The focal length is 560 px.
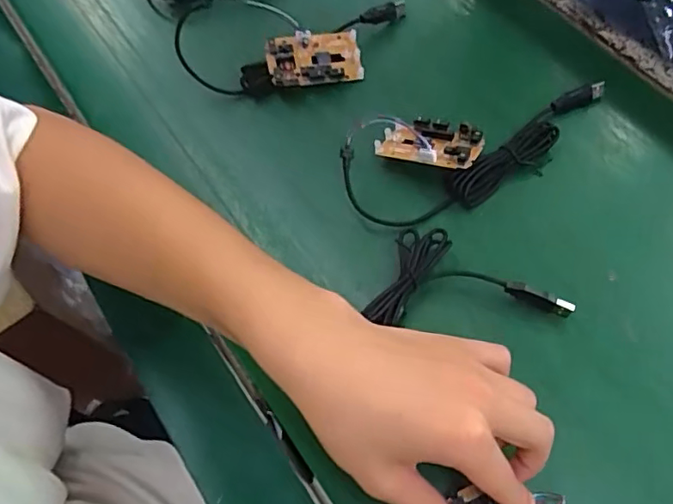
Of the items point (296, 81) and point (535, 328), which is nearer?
point (535, 328)

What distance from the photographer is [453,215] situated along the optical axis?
0.417 metres

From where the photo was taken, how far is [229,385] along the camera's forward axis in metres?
0.381

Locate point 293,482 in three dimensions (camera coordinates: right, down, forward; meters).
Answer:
(-0.024, 0.141, 0.345)

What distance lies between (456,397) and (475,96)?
0.342 metres

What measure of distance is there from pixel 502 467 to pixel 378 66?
1.297 ft

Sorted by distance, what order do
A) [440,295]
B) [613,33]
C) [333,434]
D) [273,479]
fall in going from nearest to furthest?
[333,434], [273,479], [440,295], [613,33]

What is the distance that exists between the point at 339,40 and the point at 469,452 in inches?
15.22

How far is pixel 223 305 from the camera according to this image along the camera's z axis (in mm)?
295

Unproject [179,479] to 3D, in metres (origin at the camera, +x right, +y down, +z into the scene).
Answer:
(-0.122, 0.185, 0.472)

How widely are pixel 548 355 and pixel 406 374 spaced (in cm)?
13.2

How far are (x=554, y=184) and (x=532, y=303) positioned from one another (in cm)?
11.0

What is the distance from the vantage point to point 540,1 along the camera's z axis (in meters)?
0.533

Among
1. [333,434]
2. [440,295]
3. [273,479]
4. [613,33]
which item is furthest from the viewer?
[613,33]

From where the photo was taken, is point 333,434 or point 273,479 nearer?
point 333,434

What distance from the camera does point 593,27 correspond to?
497 mm

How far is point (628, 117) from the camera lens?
0.441m

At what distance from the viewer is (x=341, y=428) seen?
272 mm

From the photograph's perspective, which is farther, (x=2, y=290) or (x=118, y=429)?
(x=118, y=429)

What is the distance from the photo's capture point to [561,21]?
1.691 feet

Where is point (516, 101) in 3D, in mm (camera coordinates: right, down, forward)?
(168, -138, 498)

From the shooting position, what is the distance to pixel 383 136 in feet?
1.490

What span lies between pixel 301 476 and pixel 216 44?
0.431 meters
